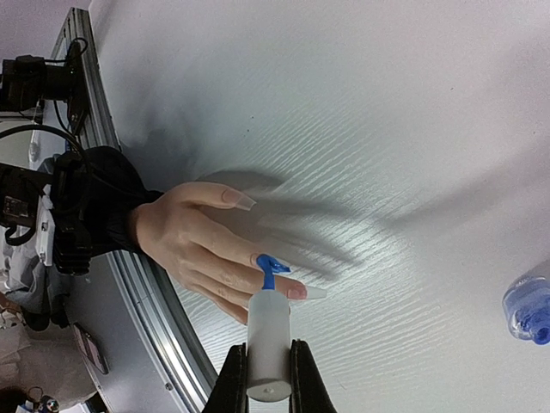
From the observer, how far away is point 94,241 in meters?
0.253

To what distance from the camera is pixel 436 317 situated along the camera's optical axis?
16.0cm

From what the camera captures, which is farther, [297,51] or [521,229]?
[297,51]

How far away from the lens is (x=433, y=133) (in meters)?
0.153

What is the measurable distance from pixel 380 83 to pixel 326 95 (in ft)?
0.124

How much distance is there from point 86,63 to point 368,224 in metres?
0.506

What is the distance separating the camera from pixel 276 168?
0.219m

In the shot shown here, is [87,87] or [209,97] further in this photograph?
[87,87]

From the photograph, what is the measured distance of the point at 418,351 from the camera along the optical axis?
16.8 cm

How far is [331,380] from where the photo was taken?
0.209m

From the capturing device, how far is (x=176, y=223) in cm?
21.3

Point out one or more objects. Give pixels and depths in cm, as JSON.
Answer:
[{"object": "nails", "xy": [296, 293], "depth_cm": 16.7}]

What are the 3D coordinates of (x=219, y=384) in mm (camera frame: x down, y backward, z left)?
(47, -68, 13)

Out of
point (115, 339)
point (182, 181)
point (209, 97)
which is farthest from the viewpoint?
point (115, 339)

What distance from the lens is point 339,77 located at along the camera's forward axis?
0.599 feet

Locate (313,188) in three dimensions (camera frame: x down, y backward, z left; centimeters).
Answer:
(-1.3, -20.3, -3.1)

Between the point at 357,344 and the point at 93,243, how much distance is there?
0.249 metres

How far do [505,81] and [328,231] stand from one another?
15.3 cm
